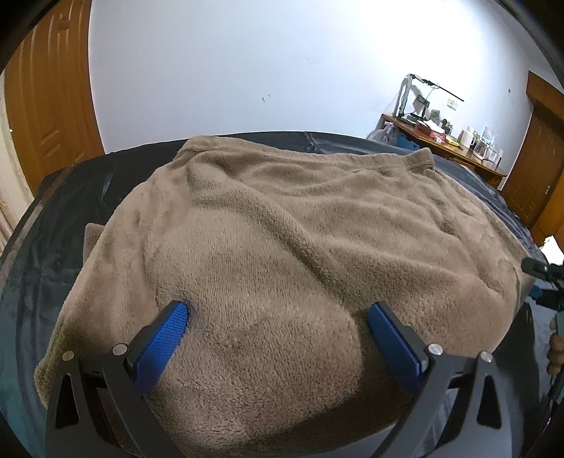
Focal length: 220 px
Is the spot at 394,326 or is the spot at 198,254 the farther one from the camera? -> the spot at 198,254
How far away from the viewer does the spot at 252,128 sit? Round it. -> 128 centimeters
Estimate how far from the lens the spot at 205,346 is. Round it. -> 8 centimeters
the depth at the spot at 213,384? Round it. -> 7 centimeters
